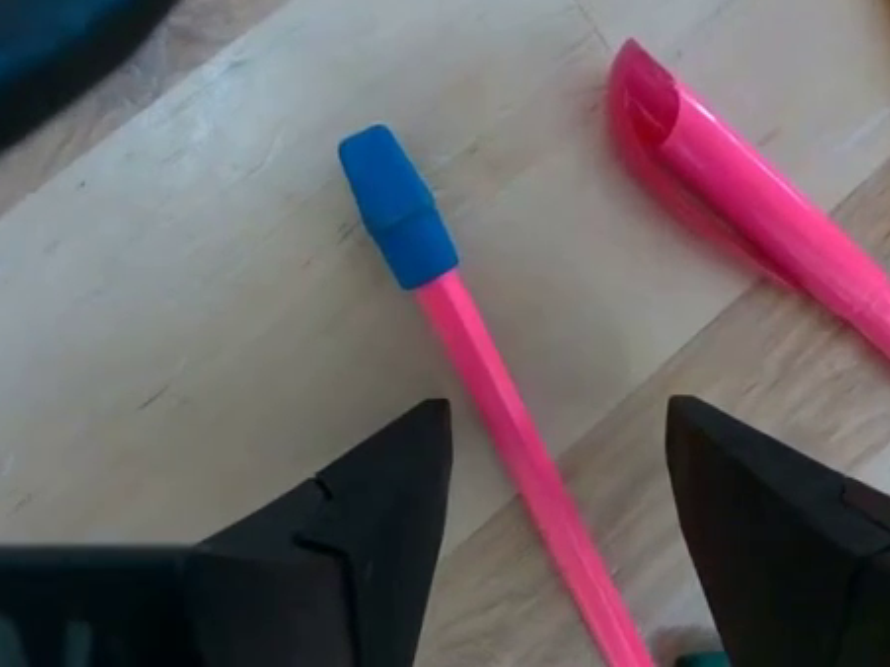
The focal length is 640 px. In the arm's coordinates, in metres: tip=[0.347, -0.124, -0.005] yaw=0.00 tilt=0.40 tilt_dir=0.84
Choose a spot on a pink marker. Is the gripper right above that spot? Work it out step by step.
Pink marker: at (835, 283)
Spot straight below the gripper: (555, 425)
Gap right in the image: about 0.051 m
Gap up in the image: about 0.025 m
Image right, in the arm's axes = (cos(yaw), sin(yaw)) = (cos(0.00), sin(0.00)) = (1.000, 0.000)
Image up, in the arm's axes = (-sin(yaw), cos(yaw)) = (0.000, 1.000)
Move = gap right * image right + gap up * image up = 0.051 * (1.000, 0.000) + 0.025 * (0.000, 1.000) = (0.051, 0.025) m
Goal = tip + move = (0.347, -0.124) + (0.051, 0.025) = (0.398, -0.099) m
Length of the move = sqrt(0.051^2 + 0.025^2) = 0.057 m
Lined up (within 0.02 m)? 0.057 >= 0.02, so no
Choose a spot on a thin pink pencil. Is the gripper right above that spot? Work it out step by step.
Thin pink pencil: at (500, 401)
Spot straight below the gripper: (555, 425)
Gap right in the image: about -0.011 m
Gap up in the image: about 0.006 m
Image right, in the arm's axes = (cos(yaw), sin(yaw)) = (cos(0.00), sin(0.00)) = (1.000, 0.000)
Image up, in the arm's axes = (-sin(yaw), cos(yaw)) = (0.000, 1.000)
Move = gap right * image right + gap up * image up = -0.011 * (1.000, 0.000) + 0.006 * (0.000, 1.000) = (-0.011, 0.006) m
Goal = tip + move = (0.347, -0.124) + (-0.011, 0.006) = (0.336, -0.118) m
Length of the move = sqrt((-0.011)^2 + 0.006^2) = 0.013 m
Lined up (within 0.02 m)? 0.013 < 0.02, so yes
